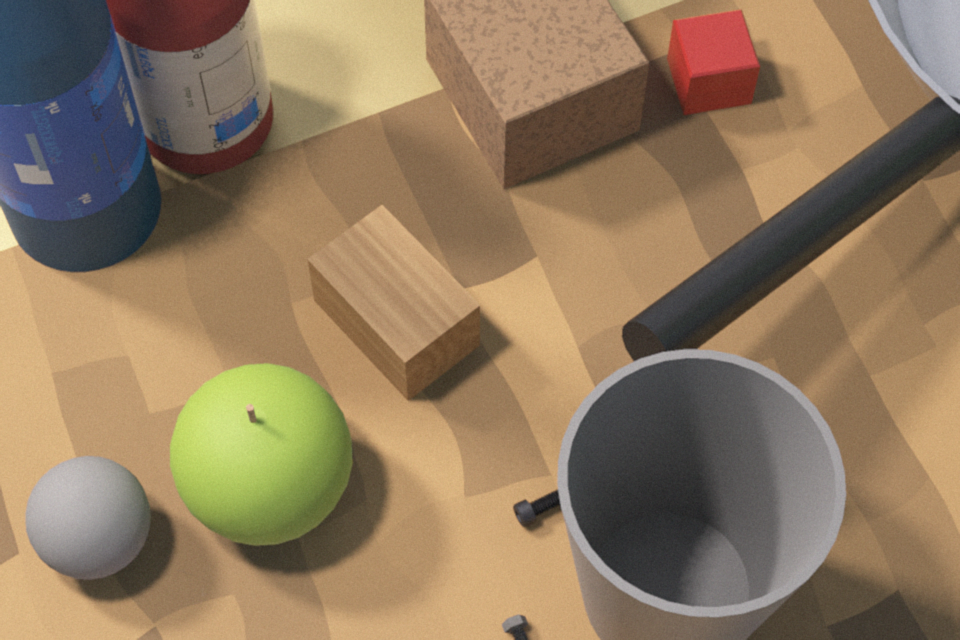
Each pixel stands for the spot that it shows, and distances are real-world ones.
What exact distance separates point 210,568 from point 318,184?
163 millimetres

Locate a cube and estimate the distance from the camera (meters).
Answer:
(713, 62), 0.729 meters

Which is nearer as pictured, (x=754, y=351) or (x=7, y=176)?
(x=7, y=176)

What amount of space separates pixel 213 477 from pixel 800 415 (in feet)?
0.642

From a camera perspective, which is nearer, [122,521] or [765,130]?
[122,521]

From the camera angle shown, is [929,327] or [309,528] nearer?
[309,528]

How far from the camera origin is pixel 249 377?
63.7 cm

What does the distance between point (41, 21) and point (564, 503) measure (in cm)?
22.4

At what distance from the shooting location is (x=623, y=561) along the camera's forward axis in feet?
2.167

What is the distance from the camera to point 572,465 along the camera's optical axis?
0.579 metres

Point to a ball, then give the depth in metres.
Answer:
(87, 517), 0.628 metres

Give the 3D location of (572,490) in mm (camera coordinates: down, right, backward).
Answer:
(54, 29, -584)

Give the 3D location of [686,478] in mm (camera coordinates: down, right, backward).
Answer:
(55, 72, -647)

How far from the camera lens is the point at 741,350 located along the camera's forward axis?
27.69 inches

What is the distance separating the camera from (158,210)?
72.7 centimetres

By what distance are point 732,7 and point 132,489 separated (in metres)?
0.324

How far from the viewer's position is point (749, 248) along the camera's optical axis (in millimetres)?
649

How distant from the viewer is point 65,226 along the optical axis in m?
0.686

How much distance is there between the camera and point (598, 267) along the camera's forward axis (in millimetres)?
720
